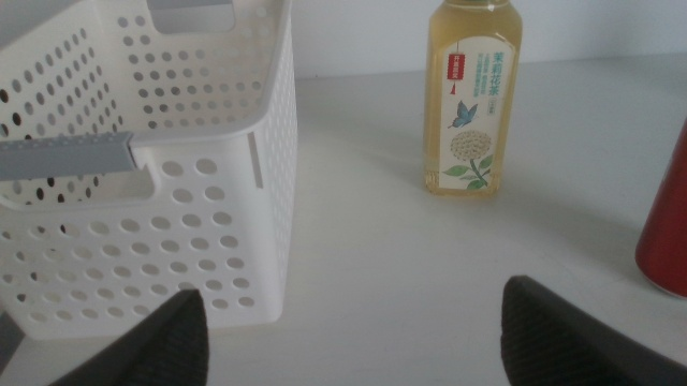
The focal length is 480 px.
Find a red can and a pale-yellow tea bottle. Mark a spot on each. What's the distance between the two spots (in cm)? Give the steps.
Red can: pixel (664, 231), depth ≈ 27.9 cm
Pale-yellow tea bottle: pixel (473, 101), depth ≈ 32.9 cm
Offset in the image plane ≈ 12.8 cm
Depth offset = 32.9 − 27.9 = 5.0 cm
Distance = √(offset in the image plane² + depth offset²) = √(12.8² + 5.0²) = 13.7 cm
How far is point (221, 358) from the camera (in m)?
0.281
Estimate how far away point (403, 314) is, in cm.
29.6
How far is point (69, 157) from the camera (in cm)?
20.6
